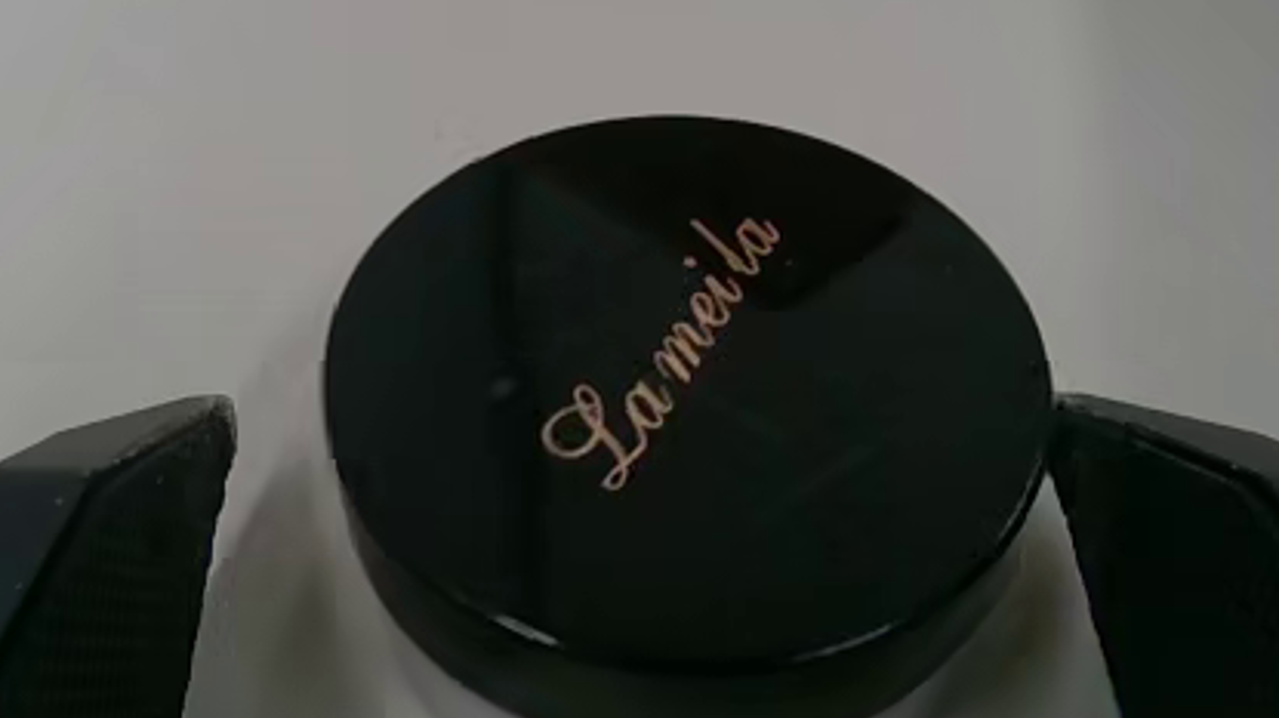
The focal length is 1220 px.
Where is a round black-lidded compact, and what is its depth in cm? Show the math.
Location: (694, 395)
Edge pixels: (340, 481), (1050, 397)
Span in the image = sqrt((1050 - 340)**2 + (481 - 397)**2) = 715 px
Real span ~ 4.9 cm
Distance = focal length * real span / span in the image = 1220 * 4.9 / 715 = 8.4 cm
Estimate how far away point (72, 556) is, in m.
0.068
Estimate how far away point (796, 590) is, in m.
0.074
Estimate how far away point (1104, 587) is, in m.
0.087
